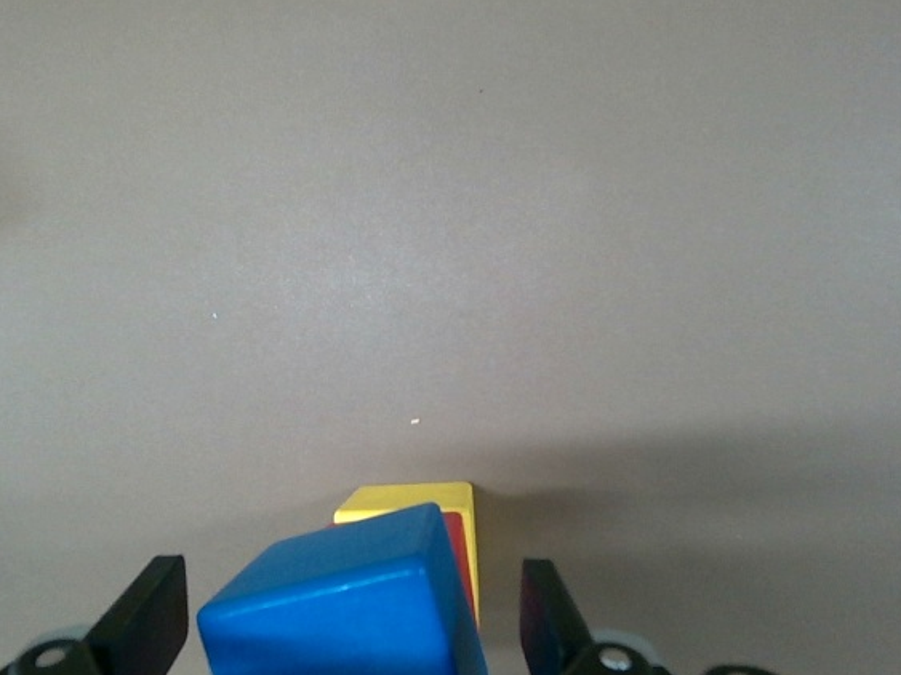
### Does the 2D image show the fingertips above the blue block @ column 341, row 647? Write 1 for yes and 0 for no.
1

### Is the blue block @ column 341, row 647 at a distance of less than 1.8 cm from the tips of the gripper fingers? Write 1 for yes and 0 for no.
0

